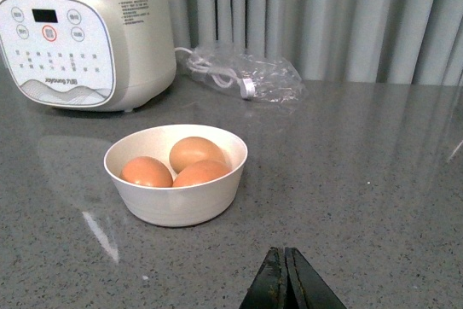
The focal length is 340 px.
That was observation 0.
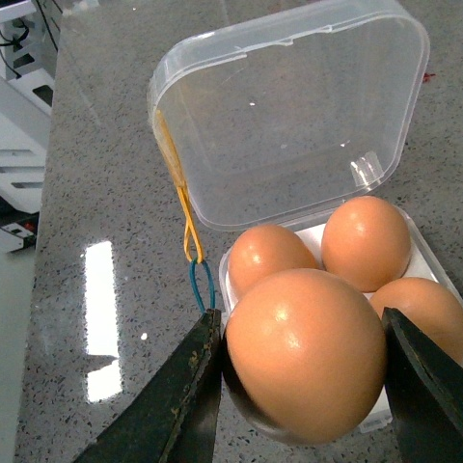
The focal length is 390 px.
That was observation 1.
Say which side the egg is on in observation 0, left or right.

left

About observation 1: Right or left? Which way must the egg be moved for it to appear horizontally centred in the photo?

left

